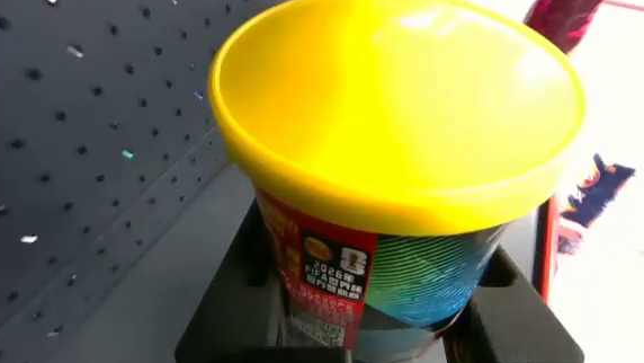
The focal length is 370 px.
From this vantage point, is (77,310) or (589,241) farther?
(589,241)

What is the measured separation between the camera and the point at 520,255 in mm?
298

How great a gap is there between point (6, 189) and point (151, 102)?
9.7 cm

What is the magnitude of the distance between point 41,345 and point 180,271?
0.09m

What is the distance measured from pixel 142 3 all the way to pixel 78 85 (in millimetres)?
63

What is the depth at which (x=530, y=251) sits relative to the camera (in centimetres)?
30.2

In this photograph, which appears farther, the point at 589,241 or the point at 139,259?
the point at 589,241

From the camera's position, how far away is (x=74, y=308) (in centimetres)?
24.5

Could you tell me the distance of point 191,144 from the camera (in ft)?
1.00

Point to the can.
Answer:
(396, 115)

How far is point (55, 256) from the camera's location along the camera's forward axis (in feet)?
0.74

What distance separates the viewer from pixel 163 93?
0.26 meters

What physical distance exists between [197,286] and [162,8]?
7.53 inches

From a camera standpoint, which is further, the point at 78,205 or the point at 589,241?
the point at 589,241

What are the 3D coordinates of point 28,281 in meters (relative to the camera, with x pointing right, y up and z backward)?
(-0.172, -0.059, -0.215)

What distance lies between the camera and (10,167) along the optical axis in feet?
0.61

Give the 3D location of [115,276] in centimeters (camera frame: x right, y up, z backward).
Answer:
(-15.1, -7.0, -26.8)

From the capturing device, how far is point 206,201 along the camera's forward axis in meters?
0.33
